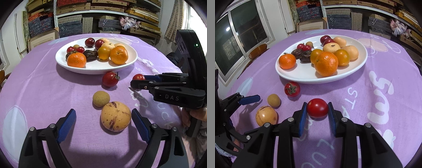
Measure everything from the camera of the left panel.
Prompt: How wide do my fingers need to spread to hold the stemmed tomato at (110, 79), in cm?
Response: 3.5

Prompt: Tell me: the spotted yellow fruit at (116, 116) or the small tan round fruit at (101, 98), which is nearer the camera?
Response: spotted yellow fruit

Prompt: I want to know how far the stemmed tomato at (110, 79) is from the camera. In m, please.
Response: 0.147

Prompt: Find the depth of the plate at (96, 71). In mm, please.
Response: 148

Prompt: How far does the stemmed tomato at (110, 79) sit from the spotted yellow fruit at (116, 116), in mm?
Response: 74

